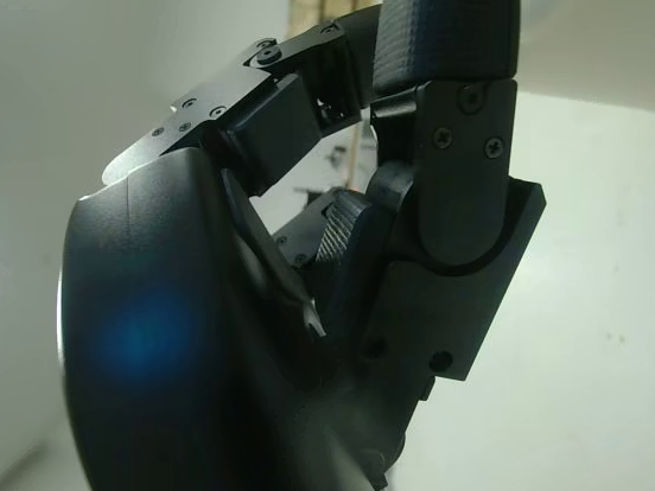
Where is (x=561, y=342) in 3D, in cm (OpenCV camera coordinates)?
(17.4, 7.2, 25.9)

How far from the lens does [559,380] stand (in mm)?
259

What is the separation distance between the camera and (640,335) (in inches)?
7.62

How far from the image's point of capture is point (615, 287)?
213mm

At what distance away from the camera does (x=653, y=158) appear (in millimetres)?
193

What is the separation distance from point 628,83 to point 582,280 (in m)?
0.154

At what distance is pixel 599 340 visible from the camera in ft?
0.730

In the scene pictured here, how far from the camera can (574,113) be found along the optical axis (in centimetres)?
26.4

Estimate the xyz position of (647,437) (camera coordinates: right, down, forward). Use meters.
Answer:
(0.171, 0.102, 0.182)

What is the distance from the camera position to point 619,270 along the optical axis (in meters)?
0.211

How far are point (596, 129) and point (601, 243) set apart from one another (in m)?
0.080

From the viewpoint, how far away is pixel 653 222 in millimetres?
190

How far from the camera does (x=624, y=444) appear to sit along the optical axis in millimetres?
197

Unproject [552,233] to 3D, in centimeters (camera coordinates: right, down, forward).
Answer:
(18.1, -1.0, 28.1)
